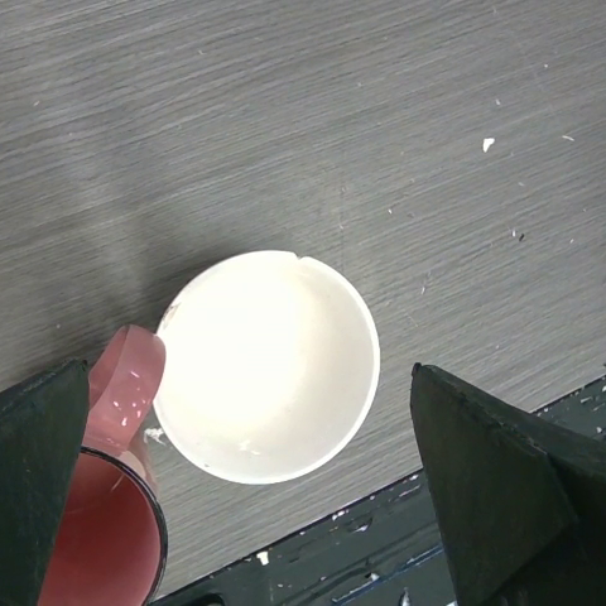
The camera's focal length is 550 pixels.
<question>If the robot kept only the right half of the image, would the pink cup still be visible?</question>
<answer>No.</answer>
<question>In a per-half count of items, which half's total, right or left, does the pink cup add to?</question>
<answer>Left.</answer>
